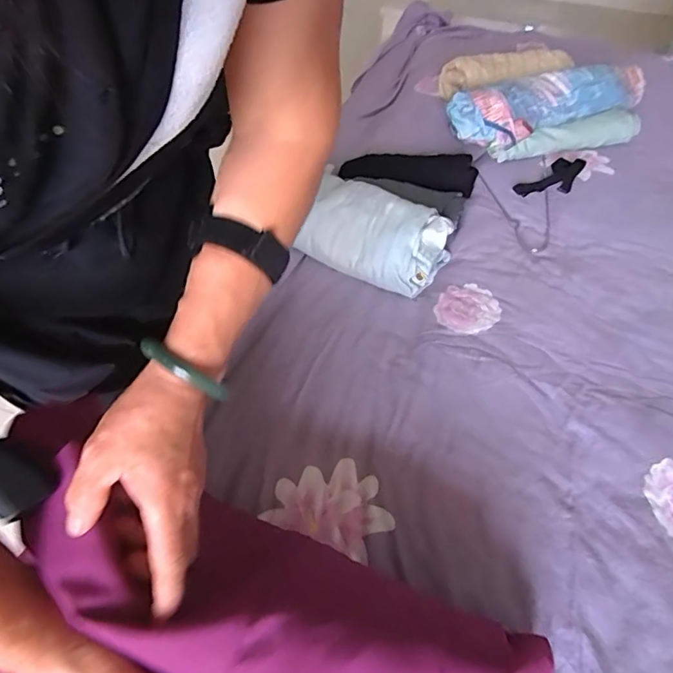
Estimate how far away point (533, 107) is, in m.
0.74
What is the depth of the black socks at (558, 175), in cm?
73.3
